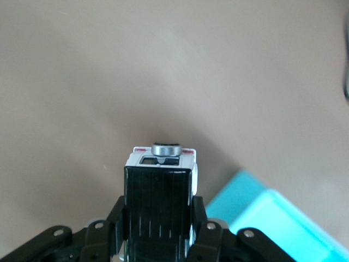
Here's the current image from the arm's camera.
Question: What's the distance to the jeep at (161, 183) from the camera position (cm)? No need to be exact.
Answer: I'd say 14 cm.

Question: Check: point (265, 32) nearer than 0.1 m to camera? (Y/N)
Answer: N.

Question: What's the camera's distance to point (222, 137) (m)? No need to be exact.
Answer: Depth: 0.33 m.

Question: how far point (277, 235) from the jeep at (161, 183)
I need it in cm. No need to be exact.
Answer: Estimated: 32 cm.

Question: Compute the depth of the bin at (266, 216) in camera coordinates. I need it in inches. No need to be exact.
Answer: Estimated at 14 in.

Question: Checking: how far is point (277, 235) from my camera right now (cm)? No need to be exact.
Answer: 36 cm, roughly.

